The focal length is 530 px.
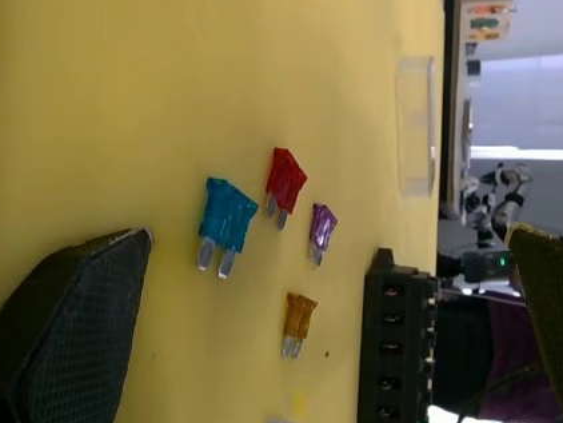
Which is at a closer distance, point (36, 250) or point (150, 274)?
point (36, 250)

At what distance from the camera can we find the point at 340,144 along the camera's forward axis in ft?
0.749

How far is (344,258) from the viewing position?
9.45 inches

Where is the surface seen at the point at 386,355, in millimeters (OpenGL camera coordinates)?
(53, -72, -268)

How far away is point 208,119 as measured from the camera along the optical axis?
0.123 meters

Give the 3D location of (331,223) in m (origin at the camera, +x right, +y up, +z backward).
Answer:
(0.019, -0.004, -0.202)

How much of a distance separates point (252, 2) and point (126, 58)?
60mm

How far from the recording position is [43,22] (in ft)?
0.256

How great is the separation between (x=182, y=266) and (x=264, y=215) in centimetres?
4.6

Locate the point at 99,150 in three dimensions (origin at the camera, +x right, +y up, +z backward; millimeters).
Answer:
(-31, 11, -89)

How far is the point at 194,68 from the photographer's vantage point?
11.6 cm

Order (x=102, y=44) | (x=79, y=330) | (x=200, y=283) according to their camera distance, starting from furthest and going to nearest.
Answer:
1. (x=200, y=283)
2. (x=102, y=44)
3. (x=79, y=330)

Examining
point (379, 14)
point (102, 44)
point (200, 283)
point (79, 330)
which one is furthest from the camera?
point (379, 14)

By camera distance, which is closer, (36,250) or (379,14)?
(36,250)

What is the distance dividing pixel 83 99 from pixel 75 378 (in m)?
0.045

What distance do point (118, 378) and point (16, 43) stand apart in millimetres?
52

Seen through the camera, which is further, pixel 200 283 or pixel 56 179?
pixel 200 283

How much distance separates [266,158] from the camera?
15.6 centimetres

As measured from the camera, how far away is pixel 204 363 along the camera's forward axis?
123 millimetres

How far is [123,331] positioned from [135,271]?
0.010 m

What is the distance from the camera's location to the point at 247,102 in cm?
14.3

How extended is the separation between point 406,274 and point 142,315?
198mm

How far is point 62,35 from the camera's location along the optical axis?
81 mm
